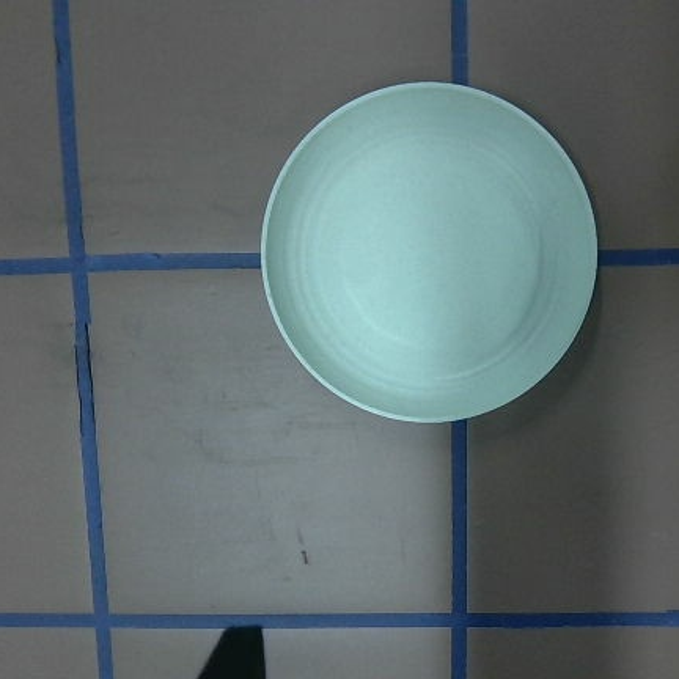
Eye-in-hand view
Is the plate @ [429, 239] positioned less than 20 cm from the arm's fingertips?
No.

